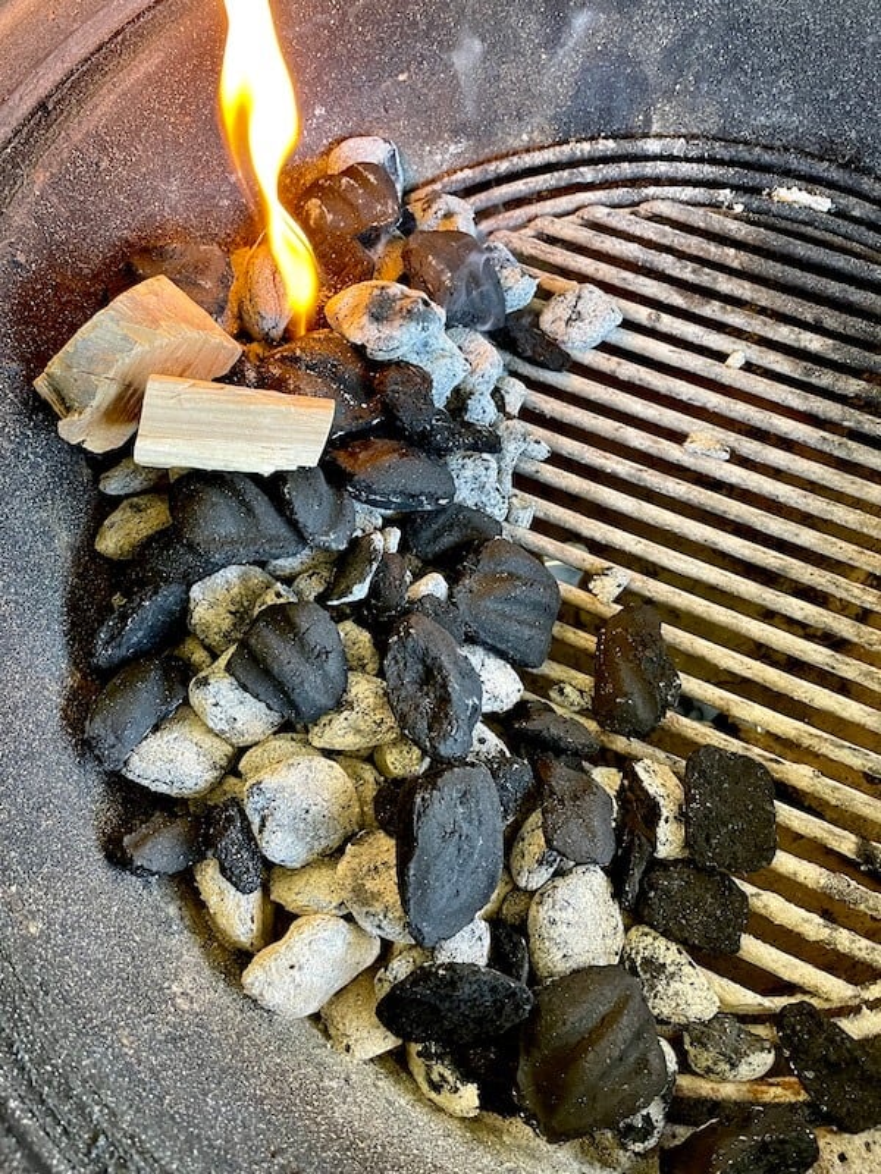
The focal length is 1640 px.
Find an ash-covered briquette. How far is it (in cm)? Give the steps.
Location: (448, 850)
Opposite edges: (435, 944), (458, 766)
Size in pixels = √((458 - 435)² + (944 - 766)²) = 179 px
Actual size ≈ 5.8 cm
Distance from the camera = focal length · actual size / size in pixels = 1640 · 5.8 / 179 = 53.1 cm
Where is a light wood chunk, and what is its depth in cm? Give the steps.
Location: (129, 361)
Opposite edges: (57, 413), (203, 310)
Size in pixels = √((203 - 57)² + (413 - 310)²) = 179 px
Actual size ≈ 6.1 cm
Distance from the camera = focal length · actual size / size in pixels = 1640 · 6.1 / 179 = 55.9 cm
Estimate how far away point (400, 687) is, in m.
0.560
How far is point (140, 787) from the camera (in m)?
0.577
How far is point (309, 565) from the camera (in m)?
0.596
